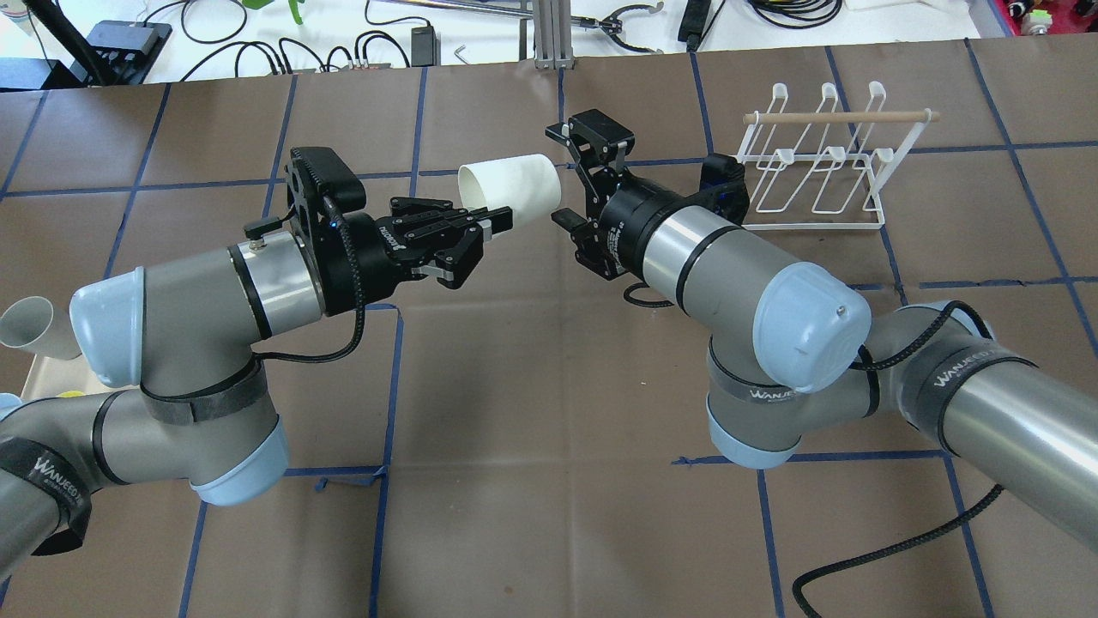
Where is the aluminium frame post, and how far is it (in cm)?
(552, 46), 102.7 cm
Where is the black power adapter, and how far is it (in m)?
(424, 42), 1.216 m
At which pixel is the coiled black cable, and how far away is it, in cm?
(789, 14), 120.8 cm
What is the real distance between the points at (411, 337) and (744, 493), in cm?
50.0
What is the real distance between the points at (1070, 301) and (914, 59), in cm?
47.5
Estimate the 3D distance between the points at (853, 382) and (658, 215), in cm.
19.5
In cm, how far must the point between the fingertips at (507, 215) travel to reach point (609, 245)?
11.6
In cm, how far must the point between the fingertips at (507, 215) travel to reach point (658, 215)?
15.6
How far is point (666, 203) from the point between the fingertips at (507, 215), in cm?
16.2
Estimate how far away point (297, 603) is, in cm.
73.6
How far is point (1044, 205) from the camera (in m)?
0.906
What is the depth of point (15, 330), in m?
0.849
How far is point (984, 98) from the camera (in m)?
0.991
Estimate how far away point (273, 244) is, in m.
0.447
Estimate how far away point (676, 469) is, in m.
0.775
